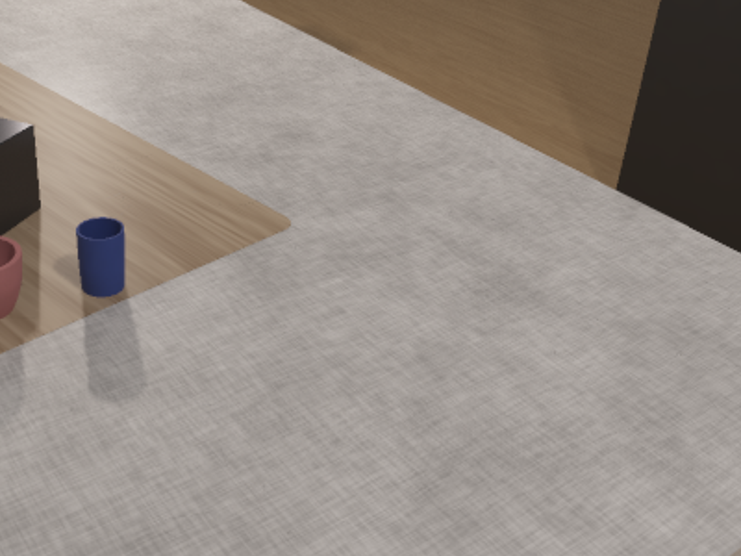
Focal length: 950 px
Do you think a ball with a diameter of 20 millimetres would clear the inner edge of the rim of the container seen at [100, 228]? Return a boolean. True
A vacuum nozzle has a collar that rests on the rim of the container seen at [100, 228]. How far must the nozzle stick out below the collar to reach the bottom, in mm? 44 millimetres.
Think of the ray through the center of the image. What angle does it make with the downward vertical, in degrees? 58 deg.
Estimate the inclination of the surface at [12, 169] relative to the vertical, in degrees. 0 deg.
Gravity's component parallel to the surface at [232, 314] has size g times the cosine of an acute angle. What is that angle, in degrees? 90 deg.
